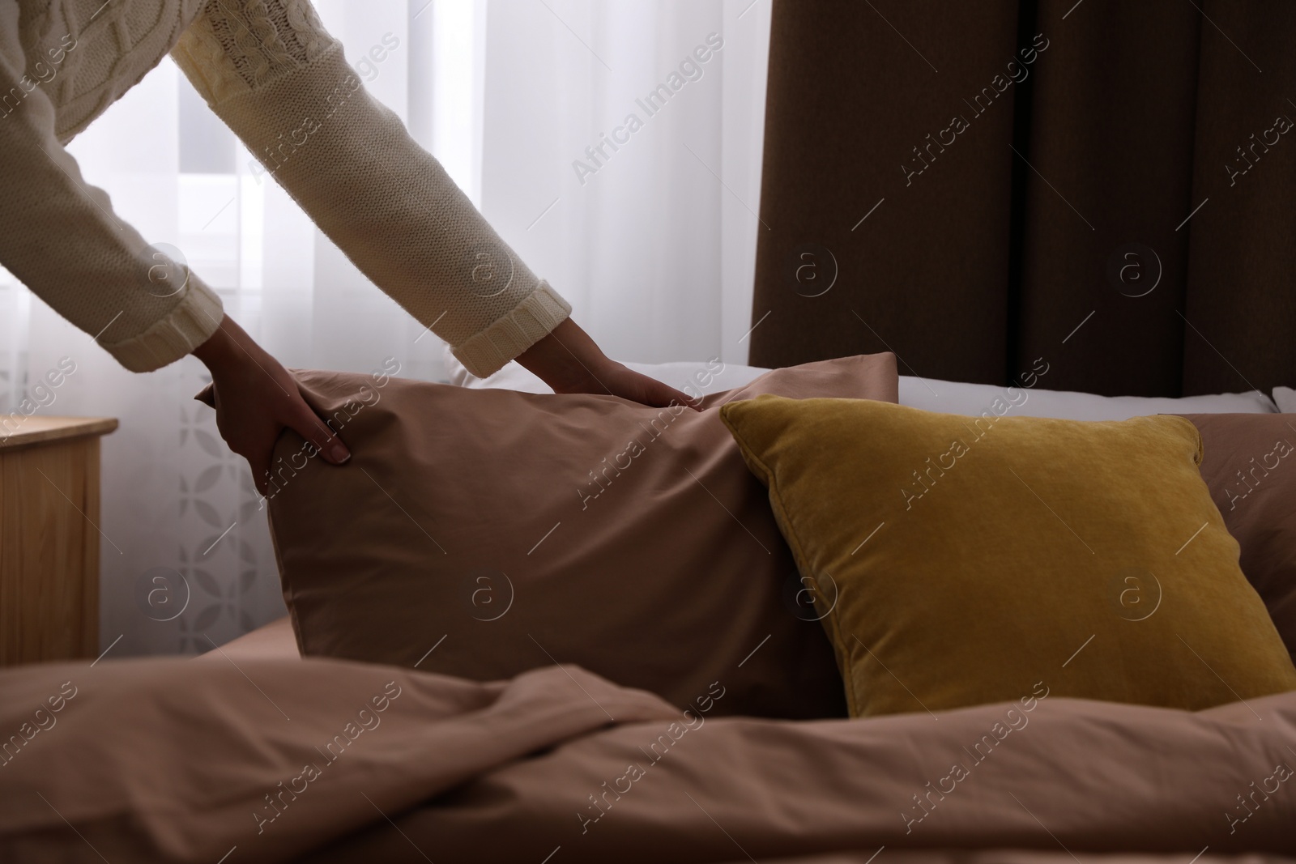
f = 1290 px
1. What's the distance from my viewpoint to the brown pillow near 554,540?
The camera sees the brown pillow near 554,540 at a depth of 1.25m.
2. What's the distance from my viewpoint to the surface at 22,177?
The camera sees the surface at 22,177 at a depth of 1.11m.
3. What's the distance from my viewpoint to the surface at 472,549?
The camera sees the surface at 472,549 at a depth of 1.23m.
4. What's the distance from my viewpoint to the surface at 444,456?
The camera sees the surface at 444,456 at a depth of 1.28m.
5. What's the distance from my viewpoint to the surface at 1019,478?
The camera sees the surface at 1019,478 at a depth of 1.22m.
